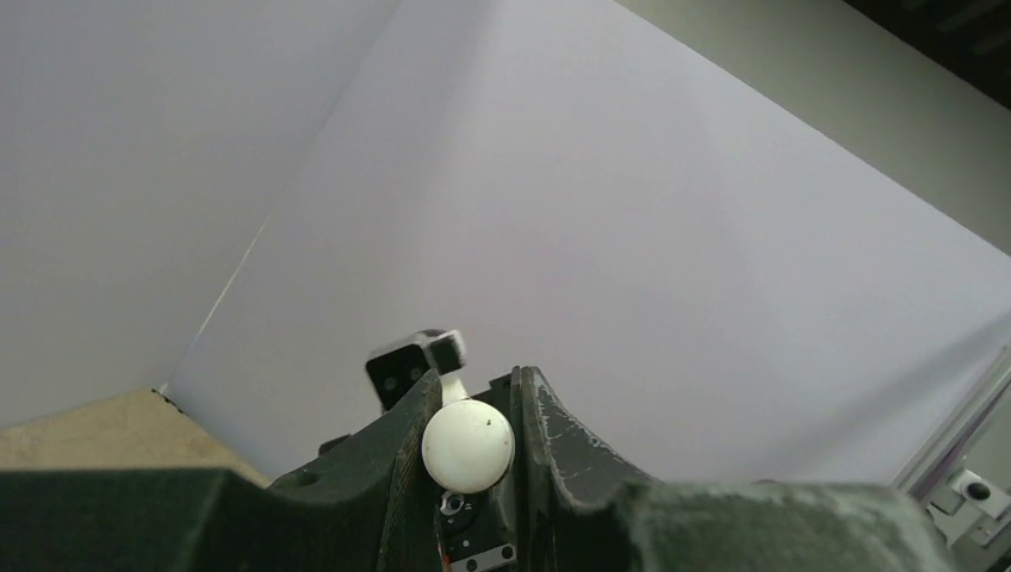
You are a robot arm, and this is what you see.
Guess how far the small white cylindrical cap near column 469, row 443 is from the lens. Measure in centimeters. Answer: 10.9 centimeters.
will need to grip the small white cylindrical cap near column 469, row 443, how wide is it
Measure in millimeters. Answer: 20 millimeters.
